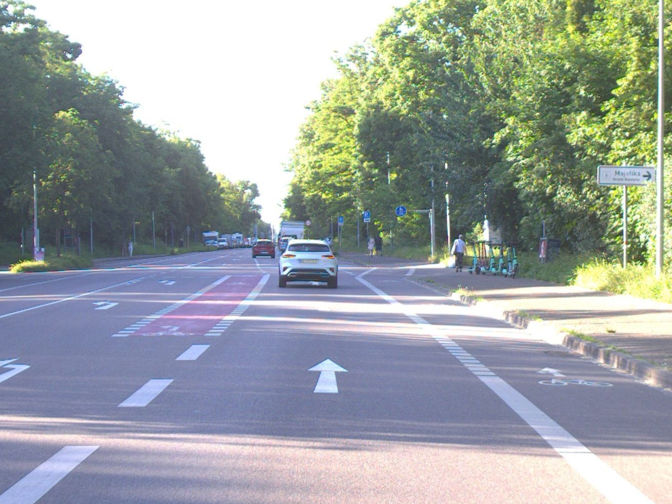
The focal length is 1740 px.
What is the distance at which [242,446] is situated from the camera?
12.7 metres

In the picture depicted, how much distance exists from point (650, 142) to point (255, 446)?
36.3 meters

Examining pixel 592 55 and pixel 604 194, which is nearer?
pixel 604 194

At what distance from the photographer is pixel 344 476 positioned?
11.1 meters

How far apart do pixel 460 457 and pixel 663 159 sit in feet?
121

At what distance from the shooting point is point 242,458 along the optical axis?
12046 millimetres

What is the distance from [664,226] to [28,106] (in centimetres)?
3044

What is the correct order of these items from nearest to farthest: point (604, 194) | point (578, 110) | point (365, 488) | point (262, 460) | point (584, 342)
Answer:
1. point (365, 488)
2. point (262, 460)
3. point (584, 342)
4. point (604, 194)
5. point (578, 110)

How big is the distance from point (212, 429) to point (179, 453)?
1464 millimetres

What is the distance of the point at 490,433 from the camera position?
14.0m

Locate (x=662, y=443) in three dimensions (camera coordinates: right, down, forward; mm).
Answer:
(2539, 1481, 13556)

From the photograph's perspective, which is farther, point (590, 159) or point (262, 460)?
point (590, 159)

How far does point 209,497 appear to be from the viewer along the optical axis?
10207 mm

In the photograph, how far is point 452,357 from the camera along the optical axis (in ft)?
75.1

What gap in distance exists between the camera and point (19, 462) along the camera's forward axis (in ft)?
38.8

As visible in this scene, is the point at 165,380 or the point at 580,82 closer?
the point at 165,380

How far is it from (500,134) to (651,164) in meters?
22.4

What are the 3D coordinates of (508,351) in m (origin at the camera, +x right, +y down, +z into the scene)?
(2.45, 1.41, 24.75)

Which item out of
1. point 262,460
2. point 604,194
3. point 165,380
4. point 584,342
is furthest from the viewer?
point 604,194

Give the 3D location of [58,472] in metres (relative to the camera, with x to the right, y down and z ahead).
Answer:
(-1.80, 1.42, 11.29)

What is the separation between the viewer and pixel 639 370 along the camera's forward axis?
21566 mm

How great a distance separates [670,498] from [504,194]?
57.6 meters

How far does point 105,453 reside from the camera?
40.4ft
